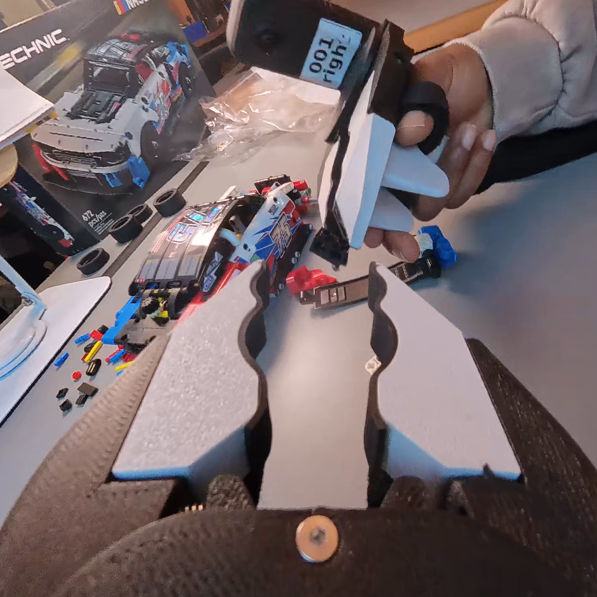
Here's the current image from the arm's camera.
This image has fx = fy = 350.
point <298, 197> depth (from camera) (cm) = 36.4
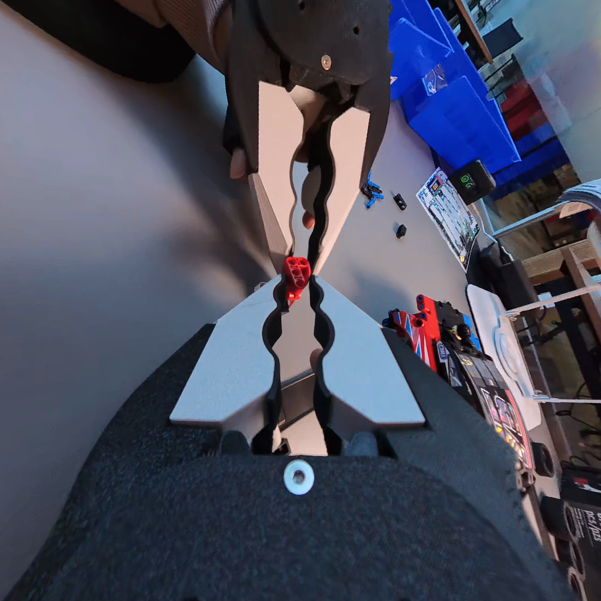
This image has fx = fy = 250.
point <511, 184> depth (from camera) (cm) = 405.8
